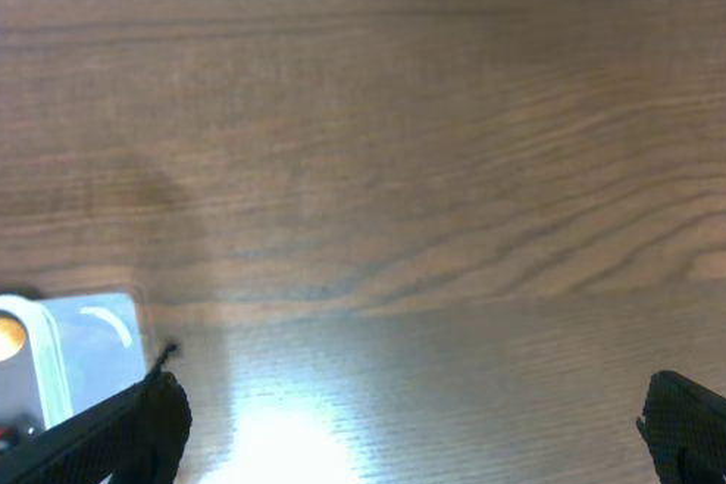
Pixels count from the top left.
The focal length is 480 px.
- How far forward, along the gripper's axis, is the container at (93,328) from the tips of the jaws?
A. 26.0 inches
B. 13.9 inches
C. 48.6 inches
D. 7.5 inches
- D. 7.5 inches
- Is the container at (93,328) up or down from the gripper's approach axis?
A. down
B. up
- A. down
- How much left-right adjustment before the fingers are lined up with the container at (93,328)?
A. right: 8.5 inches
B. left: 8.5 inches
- B. left: 8.5 inches
